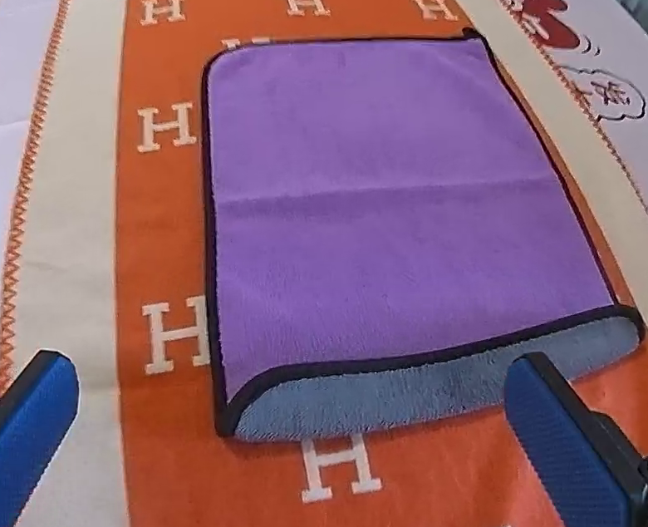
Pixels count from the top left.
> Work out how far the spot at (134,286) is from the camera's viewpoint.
0.312 m.
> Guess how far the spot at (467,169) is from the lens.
0.392 m.
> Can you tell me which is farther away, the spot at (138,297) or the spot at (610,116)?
The spot at (610,116).
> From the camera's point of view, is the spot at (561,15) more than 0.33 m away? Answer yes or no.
Yes.
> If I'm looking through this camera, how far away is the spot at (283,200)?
0.354 m.
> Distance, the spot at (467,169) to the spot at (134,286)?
0.264 m.
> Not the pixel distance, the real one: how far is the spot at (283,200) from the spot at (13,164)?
0.219 m.
